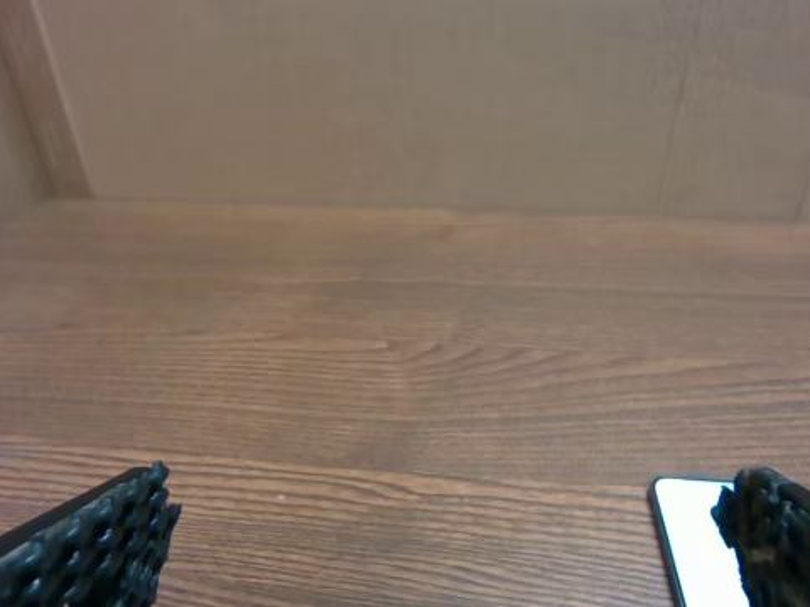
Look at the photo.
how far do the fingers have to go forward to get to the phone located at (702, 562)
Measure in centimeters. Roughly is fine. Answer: 11 centimeters
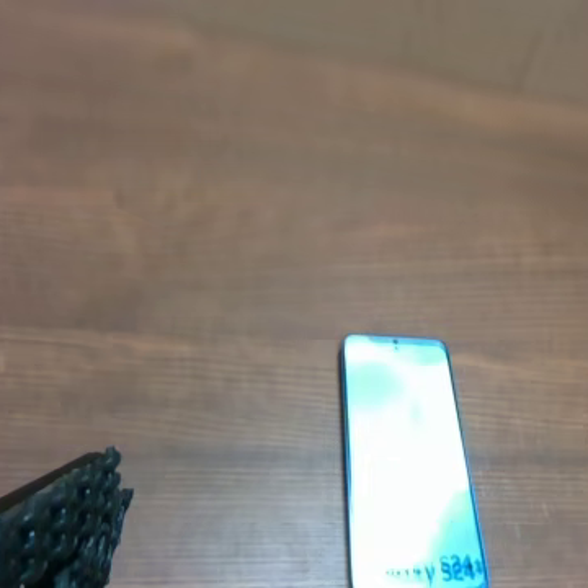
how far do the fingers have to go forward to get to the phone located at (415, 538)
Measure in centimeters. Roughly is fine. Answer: 13 centimeters
